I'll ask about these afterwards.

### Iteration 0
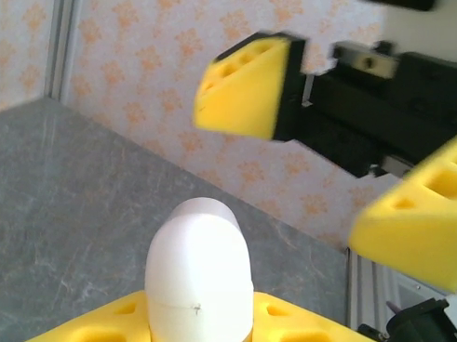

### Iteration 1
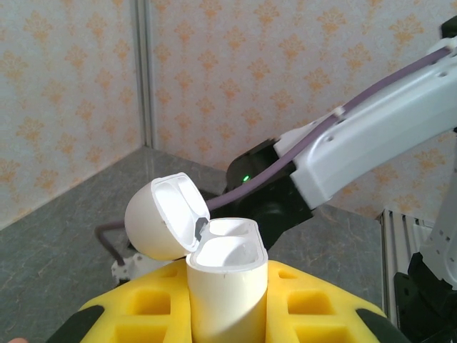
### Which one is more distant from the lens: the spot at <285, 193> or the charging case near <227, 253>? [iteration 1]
The spot at <285, 193> is deeper.

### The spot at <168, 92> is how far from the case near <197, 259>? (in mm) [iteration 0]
706 mm or so.

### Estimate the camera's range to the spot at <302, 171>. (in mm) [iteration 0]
Close to 724 mm.

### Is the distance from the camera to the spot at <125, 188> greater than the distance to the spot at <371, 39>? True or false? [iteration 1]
true

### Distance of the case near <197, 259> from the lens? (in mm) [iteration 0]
It's about 66 mm away.

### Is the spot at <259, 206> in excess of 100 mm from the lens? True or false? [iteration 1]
true

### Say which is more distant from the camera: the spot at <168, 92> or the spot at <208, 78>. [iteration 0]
The spot at <168, 92>, by depth.

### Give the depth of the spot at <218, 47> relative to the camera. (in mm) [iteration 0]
Estimated at 674 mm.

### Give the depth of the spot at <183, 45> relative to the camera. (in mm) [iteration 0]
Close to 691 mm.

